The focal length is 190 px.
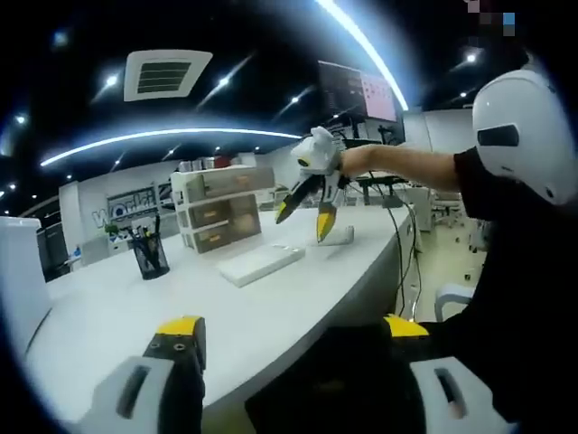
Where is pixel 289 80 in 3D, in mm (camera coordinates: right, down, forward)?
(-58, -2600, 2586)

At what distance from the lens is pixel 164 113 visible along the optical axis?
7.815ft

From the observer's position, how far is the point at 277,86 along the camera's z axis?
2736mm

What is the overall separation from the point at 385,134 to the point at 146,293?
2300mm

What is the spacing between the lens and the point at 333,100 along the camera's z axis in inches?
32.47

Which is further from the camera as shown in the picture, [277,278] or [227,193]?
[227,193]

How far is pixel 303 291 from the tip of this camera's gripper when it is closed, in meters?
0.120

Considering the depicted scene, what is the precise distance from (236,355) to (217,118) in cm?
436.0

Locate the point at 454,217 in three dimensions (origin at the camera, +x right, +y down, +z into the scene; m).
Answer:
(3.071, -0.218, 2.638)

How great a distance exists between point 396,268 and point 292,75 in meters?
3.378

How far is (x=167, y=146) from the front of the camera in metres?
3.763

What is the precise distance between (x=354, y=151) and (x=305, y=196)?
0.453 feet

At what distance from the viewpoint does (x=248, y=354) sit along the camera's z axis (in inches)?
5.49

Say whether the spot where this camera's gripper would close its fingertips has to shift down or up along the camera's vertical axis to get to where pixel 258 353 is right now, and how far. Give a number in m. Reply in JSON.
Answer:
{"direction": "down", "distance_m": 0.060}

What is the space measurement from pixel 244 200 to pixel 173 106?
329.2 cm

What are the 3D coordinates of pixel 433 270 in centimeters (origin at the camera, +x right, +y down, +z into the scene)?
(132.2, 39.1, 139.5)

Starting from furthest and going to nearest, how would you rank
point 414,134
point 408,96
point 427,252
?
point 414,134, point 408,96, point 427,252

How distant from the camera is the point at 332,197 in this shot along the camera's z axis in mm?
322

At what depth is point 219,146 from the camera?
5.013 m

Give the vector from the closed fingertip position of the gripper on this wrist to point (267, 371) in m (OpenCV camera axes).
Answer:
(-0.018, 0.067, 0.000)

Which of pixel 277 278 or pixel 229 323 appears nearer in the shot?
pixel 229 323

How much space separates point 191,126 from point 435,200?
5.098 meters

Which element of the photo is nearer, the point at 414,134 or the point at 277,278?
the point at 277,278

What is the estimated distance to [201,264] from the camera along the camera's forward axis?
0.410 meters

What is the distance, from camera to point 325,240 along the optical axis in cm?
42.6

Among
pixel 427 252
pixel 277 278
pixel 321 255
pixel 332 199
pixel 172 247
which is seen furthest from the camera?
pixel 427 252

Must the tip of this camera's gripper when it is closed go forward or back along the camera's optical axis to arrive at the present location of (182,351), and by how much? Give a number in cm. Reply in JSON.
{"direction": "back", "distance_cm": 6.3}
